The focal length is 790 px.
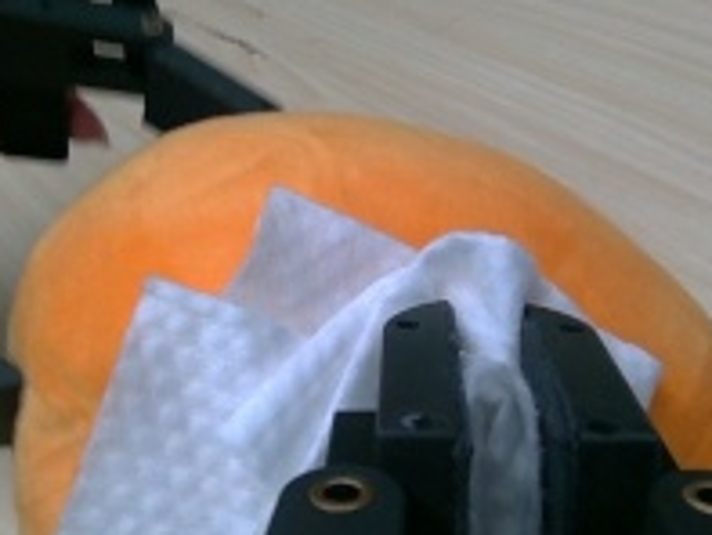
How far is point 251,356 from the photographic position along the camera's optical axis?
0.113 meters

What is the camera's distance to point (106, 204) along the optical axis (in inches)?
5.24

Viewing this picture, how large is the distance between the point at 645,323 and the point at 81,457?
0.088 metres

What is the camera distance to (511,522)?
8.4 centimetres

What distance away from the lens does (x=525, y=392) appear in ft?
0.290

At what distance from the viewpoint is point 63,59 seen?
0.194 m

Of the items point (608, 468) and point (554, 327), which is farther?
point (554, 327)

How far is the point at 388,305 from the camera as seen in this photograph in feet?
0.356

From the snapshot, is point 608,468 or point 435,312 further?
point 435,312

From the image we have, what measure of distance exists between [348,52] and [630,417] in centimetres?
31.9

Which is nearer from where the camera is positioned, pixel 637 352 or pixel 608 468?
pixel 608 468

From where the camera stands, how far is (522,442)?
0.085m

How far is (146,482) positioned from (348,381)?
31 mm

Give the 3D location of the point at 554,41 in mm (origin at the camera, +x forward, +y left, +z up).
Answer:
(337, -86, 96)

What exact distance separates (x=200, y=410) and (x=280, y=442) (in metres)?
0.013

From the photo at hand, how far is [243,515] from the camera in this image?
0.103 meters

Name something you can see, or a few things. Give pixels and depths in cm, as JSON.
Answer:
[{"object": "folded white wipe", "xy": [236, 403], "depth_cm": 11.0}]

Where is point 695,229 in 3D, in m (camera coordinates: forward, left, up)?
(0.243, -0.108, 0.012)
